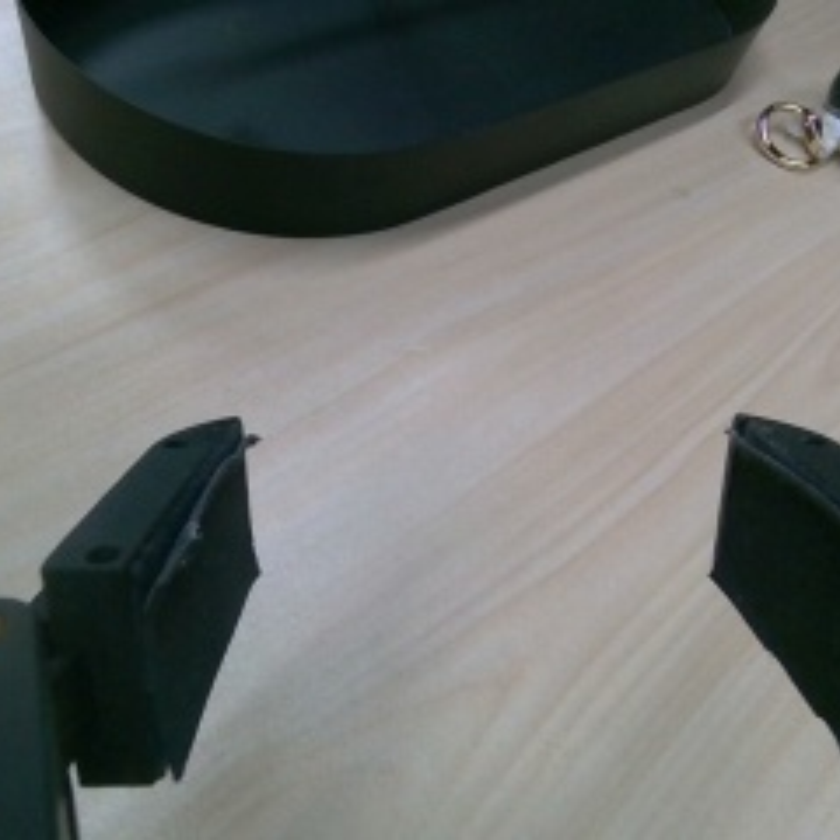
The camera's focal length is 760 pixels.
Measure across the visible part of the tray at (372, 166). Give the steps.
True span ~ 19.7 cm
Opposite edges: (50, 119), (652, 119)
Span in pixels = 652 - 50 = 602 px
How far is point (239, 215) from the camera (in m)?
0.203
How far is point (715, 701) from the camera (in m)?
0.165
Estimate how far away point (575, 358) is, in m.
0.210
